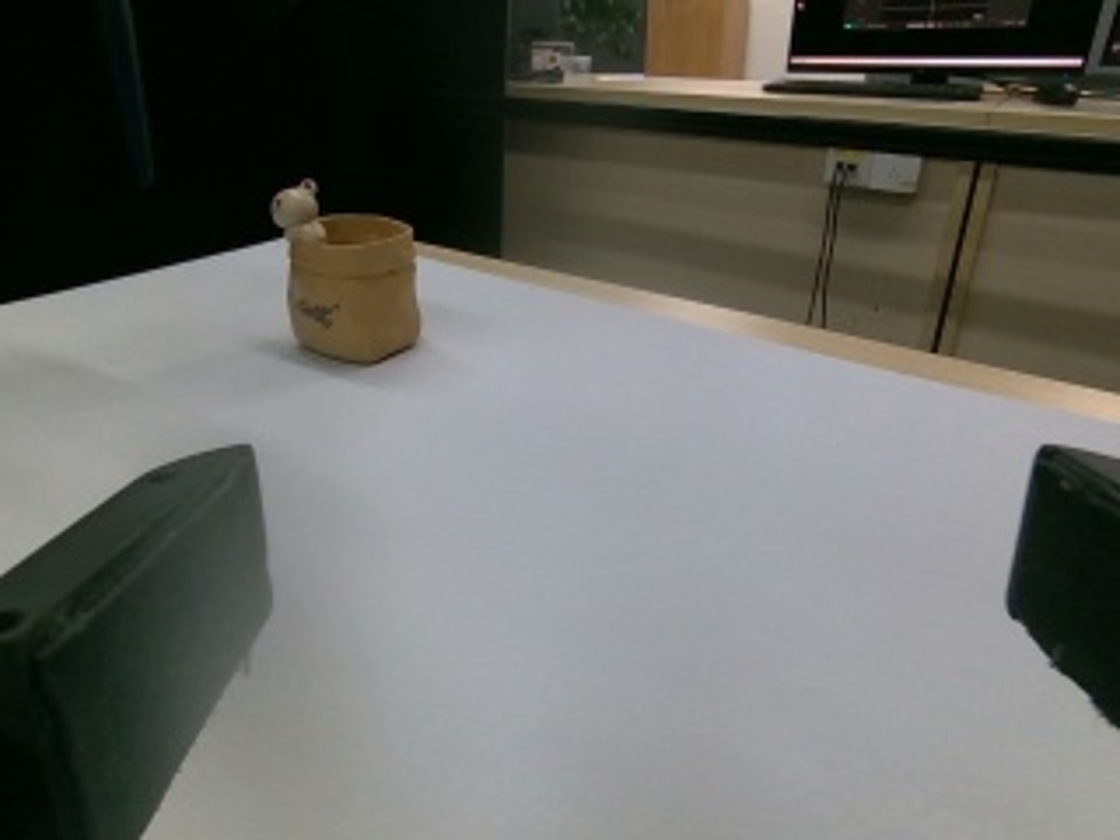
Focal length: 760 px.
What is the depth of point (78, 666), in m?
0.06
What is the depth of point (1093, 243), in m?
1.33
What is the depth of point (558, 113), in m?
1.66
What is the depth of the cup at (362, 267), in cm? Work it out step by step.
Physical span: about 7.6 cm
Endpoints: (289, 280), (414, 258)
Span in pixels = sqrt((414 - 289)^2 + (280 - 258)^2) = 127 px
Depth = focal length * physical span / span in pixels = 760 * 7.6 / 127 = 45.5 cm
